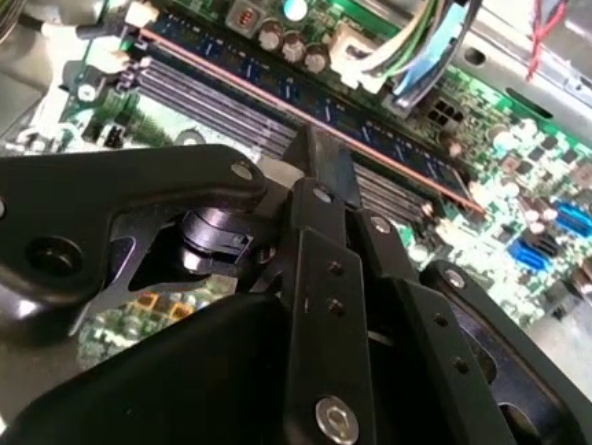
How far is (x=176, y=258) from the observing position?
109 mm

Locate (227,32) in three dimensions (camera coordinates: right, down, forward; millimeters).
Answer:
(-25, -69, 192)

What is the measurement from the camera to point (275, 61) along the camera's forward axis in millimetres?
194

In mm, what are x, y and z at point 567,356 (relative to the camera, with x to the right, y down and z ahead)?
(129, 63, 262)

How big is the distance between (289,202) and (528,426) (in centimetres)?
6.2

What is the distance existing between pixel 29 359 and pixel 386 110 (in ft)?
0.558

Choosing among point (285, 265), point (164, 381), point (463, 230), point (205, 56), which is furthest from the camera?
point (463, 230)

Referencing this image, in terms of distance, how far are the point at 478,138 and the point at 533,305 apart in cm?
10.4

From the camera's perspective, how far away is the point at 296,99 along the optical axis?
0.184 metres

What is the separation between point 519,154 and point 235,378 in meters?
0.189

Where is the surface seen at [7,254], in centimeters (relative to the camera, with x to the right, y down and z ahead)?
(-3.5, 0.4, 6.6)

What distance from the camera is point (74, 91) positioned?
0.205m

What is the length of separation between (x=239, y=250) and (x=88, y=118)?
0.129 metres

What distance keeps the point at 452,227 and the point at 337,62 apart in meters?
0.090

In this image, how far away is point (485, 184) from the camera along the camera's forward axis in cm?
23.3

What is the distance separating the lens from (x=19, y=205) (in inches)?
2.92

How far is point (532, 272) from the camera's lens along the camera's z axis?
0.262m

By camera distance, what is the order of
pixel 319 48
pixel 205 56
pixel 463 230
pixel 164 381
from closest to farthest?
pixel 164 381
pixel 205 56
pixel 319 48
pixel 463 230

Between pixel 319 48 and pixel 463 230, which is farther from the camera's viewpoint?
pixel 463 230

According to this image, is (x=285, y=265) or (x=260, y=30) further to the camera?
(x=260, y=30)

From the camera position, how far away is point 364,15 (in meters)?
0.194

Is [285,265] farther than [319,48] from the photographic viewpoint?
No

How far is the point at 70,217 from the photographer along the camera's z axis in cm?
7.7
